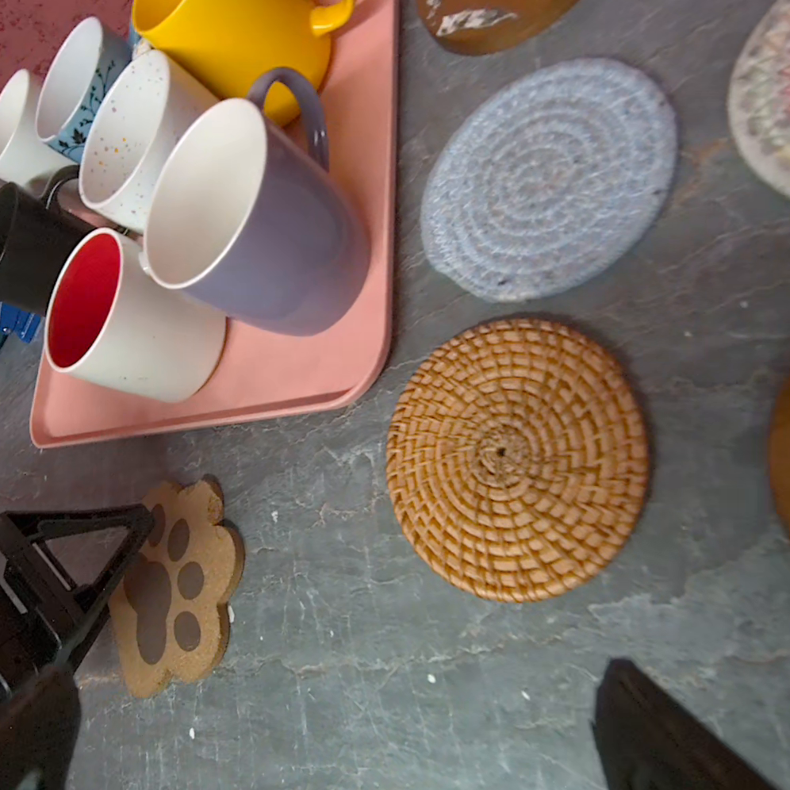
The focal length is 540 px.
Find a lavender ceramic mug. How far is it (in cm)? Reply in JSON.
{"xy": [256, 239], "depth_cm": 22.8}
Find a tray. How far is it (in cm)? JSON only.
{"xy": [278, 374], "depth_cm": 31.5}
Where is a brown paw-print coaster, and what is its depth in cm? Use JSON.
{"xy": [172, 596], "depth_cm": 32.4}
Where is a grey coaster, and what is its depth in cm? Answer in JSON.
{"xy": [547, 189], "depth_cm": 23.1}
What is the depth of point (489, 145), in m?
0.254
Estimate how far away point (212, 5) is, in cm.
28.1
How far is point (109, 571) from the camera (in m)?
0.267
